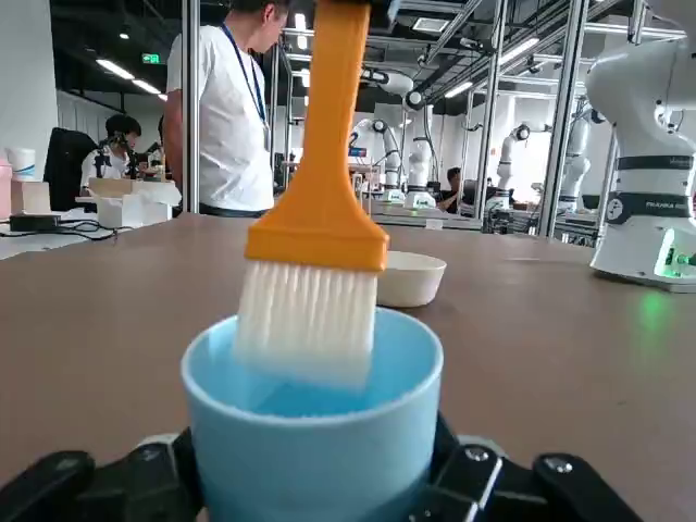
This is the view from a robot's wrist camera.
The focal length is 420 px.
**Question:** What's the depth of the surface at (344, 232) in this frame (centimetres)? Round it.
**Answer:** Looks like 11 cm.

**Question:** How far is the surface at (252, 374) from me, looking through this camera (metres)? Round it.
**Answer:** 0.13 m.

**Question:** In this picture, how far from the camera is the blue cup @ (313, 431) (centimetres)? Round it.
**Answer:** 8 cm from the camera.

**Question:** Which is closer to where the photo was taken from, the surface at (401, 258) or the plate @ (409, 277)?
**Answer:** The plate @ (409, 277) is closest.

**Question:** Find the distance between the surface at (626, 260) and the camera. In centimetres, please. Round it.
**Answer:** Around 71 cm.

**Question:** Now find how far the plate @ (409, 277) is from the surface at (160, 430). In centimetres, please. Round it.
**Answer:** Looks like 29 cm.

